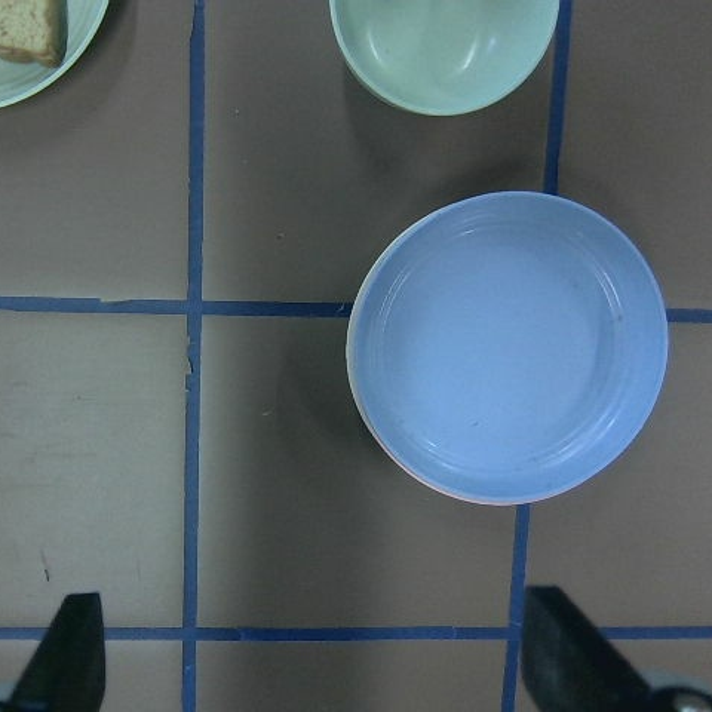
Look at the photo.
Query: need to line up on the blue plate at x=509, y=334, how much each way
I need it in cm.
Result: Right by 16.2 cm and up by 3.8 cm.
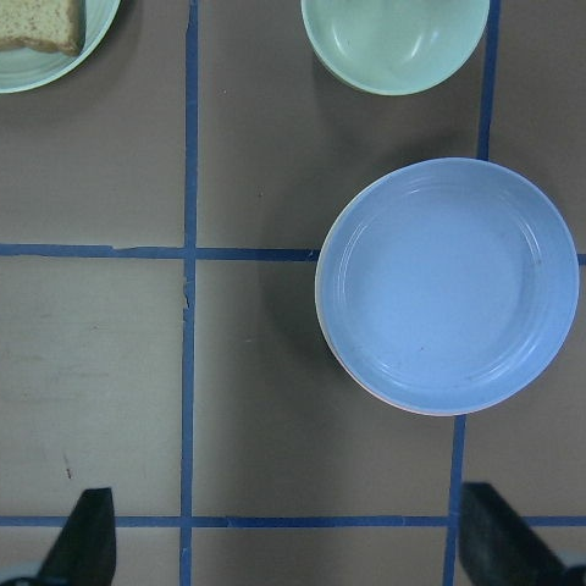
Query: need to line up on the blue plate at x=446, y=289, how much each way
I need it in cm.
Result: Right by 16.0 cm and up by 2.6 cm.
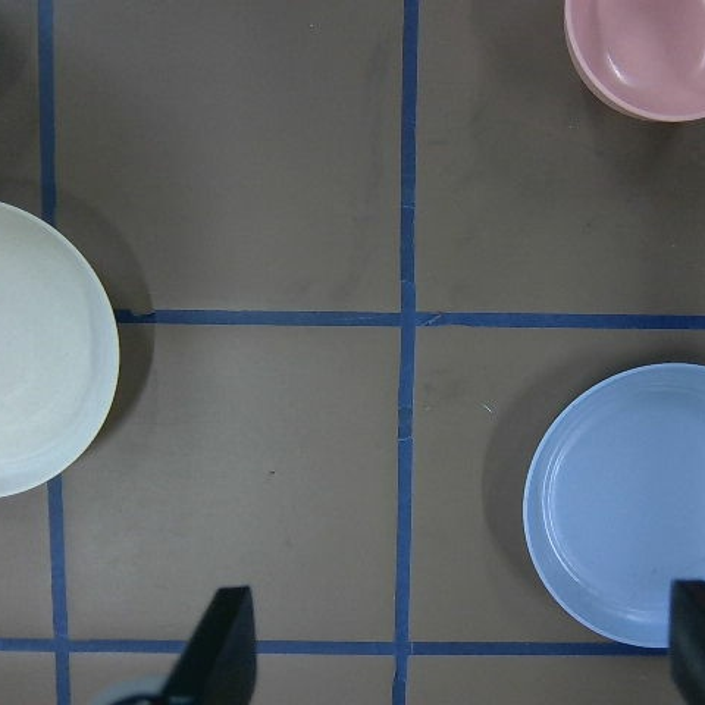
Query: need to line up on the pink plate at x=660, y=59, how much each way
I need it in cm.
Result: Right by 15.6 cm and up by 21.9 cm.
